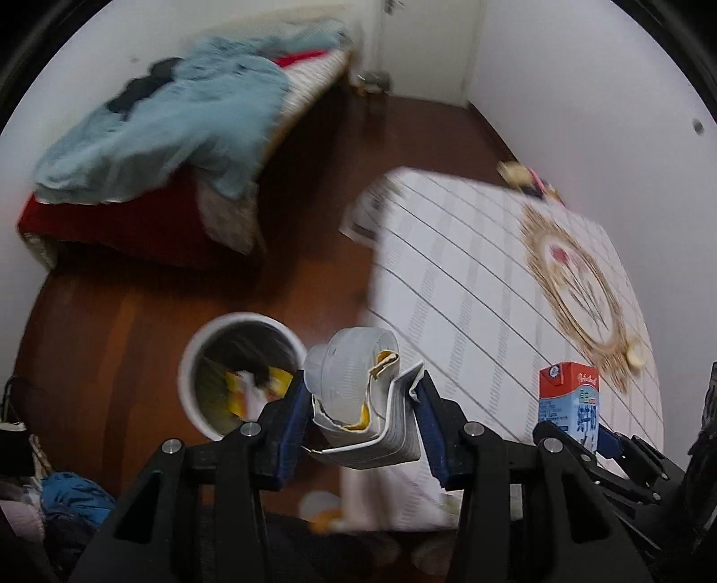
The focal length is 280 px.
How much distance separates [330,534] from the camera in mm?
249

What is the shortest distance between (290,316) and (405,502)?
2.175 feet

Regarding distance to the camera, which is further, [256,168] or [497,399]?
[256,168]

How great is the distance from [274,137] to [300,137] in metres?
0.973

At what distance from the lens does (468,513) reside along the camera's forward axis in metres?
0.045

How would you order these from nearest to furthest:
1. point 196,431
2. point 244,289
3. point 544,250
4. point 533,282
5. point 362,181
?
point 533,282 → point 544,250 → point 196,431 → point 244,289 → point 362,181

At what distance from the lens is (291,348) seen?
1.606 feet

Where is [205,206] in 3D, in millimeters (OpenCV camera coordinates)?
(-392, -247, 585)

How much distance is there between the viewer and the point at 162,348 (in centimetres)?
72.2

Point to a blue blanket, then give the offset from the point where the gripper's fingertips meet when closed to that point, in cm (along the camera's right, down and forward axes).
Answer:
[170, 130], offset (-43.3, -43.1, 28.8)

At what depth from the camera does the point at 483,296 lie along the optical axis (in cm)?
34.9

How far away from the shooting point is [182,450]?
0.198ft

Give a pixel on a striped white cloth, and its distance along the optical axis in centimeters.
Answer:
(471,278), 36.3 centimeters

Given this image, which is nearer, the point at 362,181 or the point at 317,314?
the point at 317,314

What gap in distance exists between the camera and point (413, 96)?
6.525ft

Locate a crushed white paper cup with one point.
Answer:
[359, 386]

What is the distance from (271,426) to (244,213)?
0.655 m

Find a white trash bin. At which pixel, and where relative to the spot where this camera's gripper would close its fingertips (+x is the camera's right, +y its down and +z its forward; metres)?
[193, 359], offset (-0.318, 0.070, 0.315)

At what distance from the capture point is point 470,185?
0.486m

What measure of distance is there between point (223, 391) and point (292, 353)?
216 millimetres

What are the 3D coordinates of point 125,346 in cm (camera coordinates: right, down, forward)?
(-84.0, 15.1, 70.5)
